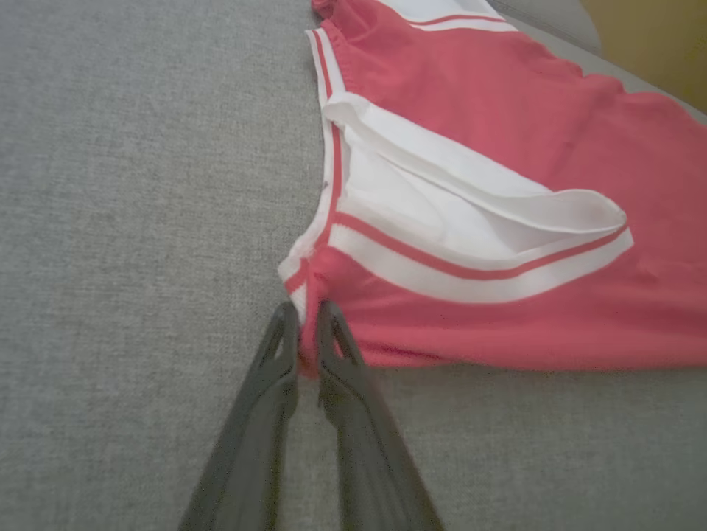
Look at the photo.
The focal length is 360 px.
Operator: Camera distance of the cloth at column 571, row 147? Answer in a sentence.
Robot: The camera is separated from the cloth at column 571, row 147 by 23.4 cm.
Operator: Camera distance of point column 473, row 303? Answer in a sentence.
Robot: The camera is separated from point column 473, row 303 by 13.4 cm.
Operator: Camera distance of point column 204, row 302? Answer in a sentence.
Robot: The camera is separated from point column 204, row 302 by 11.0 cm.
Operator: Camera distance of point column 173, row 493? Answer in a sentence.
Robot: The camera is separated from point column 173, row 493 by 8.8 cm.
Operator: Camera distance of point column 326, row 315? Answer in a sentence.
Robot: The camera is separated from point column 326, row 315 by 9.4 cm.
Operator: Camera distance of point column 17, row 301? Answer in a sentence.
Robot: The camera is separated from point column 17, row 301 by 8.8 cm.
